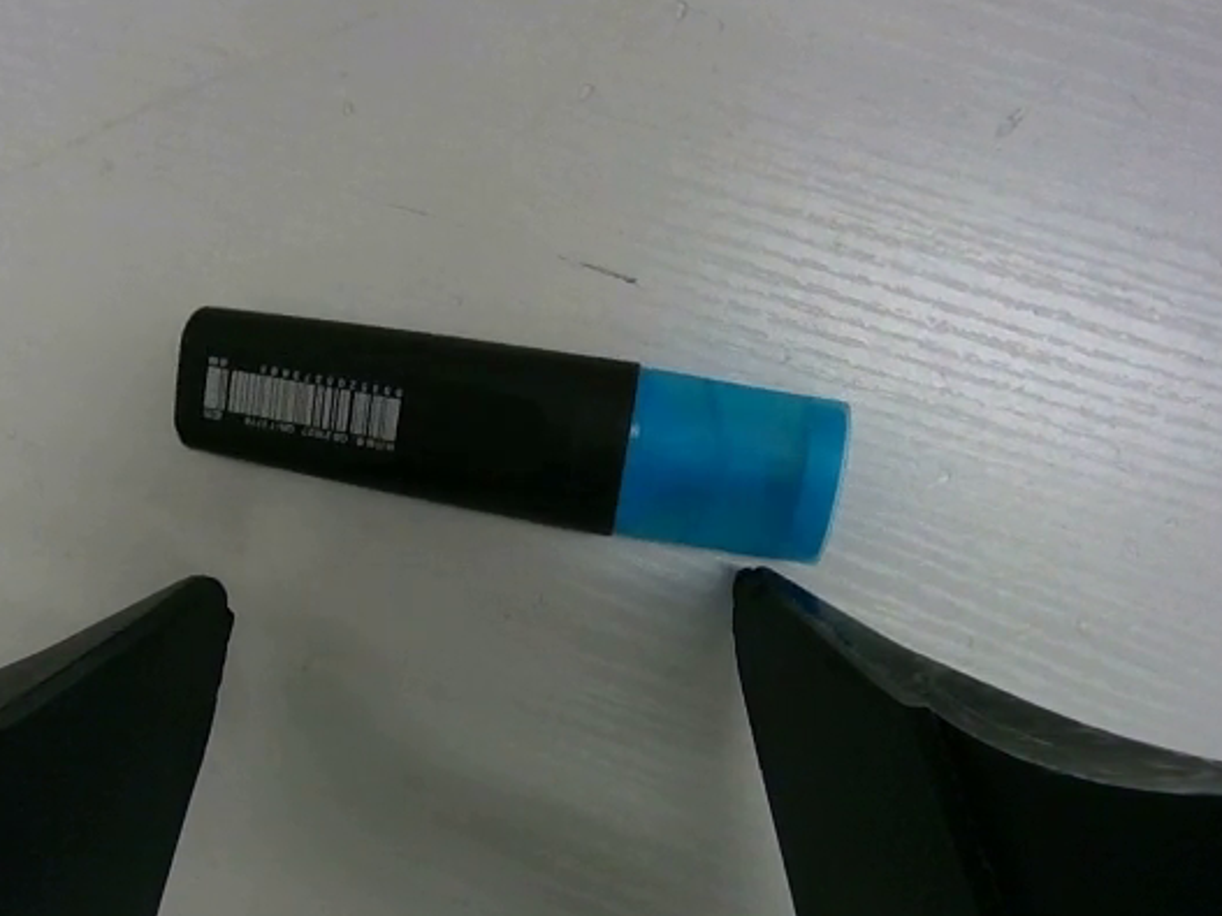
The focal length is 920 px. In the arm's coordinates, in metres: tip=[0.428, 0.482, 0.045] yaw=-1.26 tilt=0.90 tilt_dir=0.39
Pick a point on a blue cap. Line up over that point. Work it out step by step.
Blue cap: pixel (733, 467)
Spot straight below the gripper: (480, 591)
Gap right in the picture ≈ 0.039 m
Gap up in the picture ≈ 0.019 m
Picture right, in the arm's axes = (cos(yaw), sin(yaw)) = (cos(-1.26), sin(-1.26)) = (0.306, -0.952)
Picture up, in the arm's axes = (-sin(yaw), cos(yaw)) = (0.952, 0.306)
Move = gap right · picture right + gap up · picture up = 0.039 · (0.306, -0.952) + 0.019 · (0.952, 0.306) = (0.030, -0.031) m
New position = tip + move = (0.428, 0.482) + (0.030, -0.031) = (0.458, 0.451) m
Distance to move = √(0.030² + (-0.031)²) = 0.043 m
Lined up before the move (within 0.02 m)? 0.043 ≥ 0.02, so no
